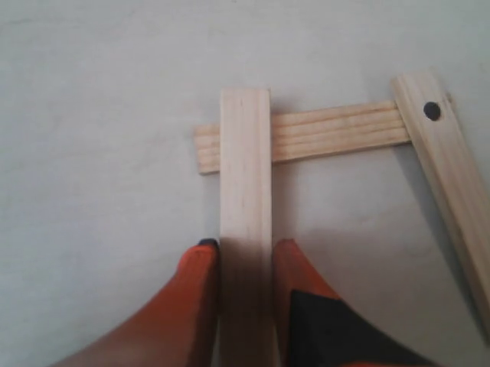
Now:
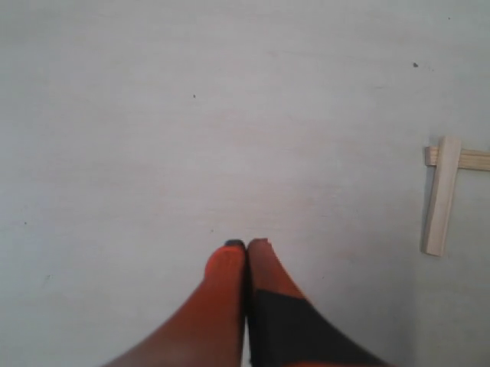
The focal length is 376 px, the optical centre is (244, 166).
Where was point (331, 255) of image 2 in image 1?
out of view
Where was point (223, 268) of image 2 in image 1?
on the gripper
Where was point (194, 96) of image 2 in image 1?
out of view
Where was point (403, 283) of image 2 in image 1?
out of view
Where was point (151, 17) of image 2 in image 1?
out of view
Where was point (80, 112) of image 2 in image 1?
out of view
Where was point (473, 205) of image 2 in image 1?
[357, 241]
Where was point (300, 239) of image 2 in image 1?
out of view
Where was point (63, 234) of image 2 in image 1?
out of view
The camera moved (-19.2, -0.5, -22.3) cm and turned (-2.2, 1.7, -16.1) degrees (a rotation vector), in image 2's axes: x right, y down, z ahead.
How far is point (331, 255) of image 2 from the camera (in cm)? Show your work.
Match in image 1: out of view, so can't triangulate
Estimated depth ≈ 31.9 cm
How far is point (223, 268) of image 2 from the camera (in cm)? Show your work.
Match in image 1: it moves with the camera, so can't triangulate
Estimated depth ≈ 9.5 cm
